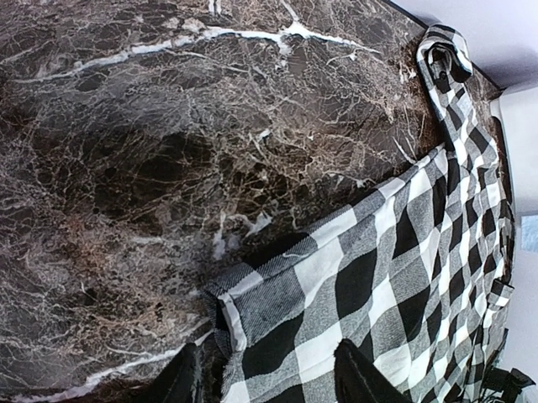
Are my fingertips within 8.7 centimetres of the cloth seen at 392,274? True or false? False.
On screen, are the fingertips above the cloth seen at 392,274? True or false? False.
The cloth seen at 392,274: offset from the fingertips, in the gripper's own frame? Right 10.7 centimetres, down 5.8 centimetres, forward 11.5 centimetres.
